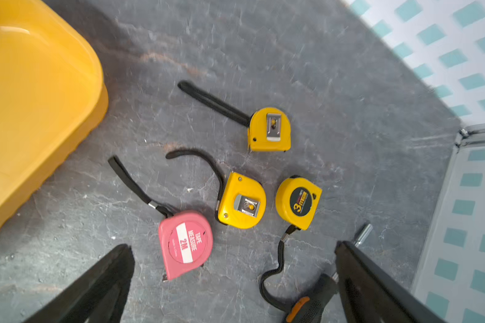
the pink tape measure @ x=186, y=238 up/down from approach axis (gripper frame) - Down by 4.2 inches
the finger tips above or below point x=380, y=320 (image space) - Above
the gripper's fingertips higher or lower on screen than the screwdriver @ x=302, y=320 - Higher
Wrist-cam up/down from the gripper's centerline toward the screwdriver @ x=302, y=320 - Down
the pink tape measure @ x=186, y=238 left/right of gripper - Left
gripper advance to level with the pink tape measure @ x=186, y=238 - 4.1 inches
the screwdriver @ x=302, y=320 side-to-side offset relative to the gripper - Right by 3.4 inches
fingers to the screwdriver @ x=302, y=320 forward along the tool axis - 3.0 inches
